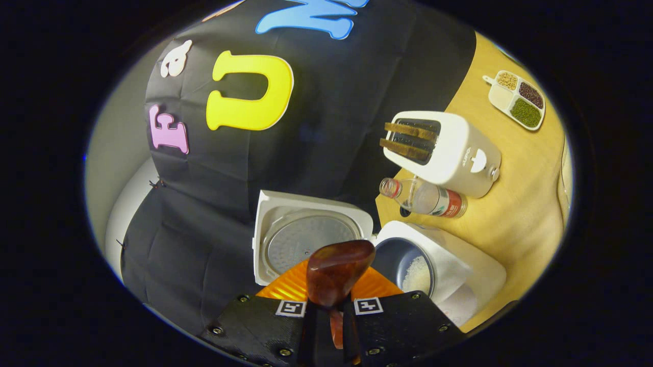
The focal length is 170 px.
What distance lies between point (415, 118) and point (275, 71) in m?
0.385

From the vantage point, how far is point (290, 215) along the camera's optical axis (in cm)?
25.3

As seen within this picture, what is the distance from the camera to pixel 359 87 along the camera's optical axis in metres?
0.372

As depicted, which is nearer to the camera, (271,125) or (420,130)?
(420,130)

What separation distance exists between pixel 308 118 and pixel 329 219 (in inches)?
13.53

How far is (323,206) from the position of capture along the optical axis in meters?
0.258

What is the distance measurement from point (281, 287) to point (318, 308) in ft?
0.095

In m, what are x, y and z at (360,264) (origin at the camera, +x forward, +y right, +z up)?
(0.069, 0.015, -0.041)

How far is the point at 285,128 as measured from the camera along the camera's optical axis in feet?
1.551

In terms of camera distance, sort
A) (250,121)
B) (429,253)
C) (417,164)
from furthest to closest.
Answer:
(250,121) > (417,164) > (429,253)

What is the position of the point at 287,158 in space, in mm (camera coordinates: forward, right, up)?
(552, -137, 109)

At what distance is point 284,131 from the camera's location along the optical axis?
1.570 ft

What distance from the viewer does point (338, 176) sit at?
59.5 cm

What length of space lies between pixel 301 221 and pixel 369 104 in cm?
39.4

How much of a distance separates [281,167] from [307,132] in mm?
180

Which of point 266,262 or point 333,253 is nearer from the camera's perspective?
point 333,253

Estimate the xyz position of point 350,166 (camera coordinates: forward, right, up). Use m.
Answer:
(0.568, 0.077, 0.079)

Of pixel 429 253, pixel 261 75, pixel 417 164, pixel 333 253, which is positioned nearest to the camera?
pixel 333 253

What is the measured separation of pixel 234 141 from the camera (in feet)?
1.660

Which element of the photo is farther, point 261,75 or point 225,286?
point 225,286

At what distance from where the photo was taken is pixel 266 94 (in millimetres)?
386

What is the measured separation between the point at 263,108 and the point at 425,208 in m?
0.500

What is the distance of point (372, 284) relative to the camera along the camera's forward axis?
0.088 meters
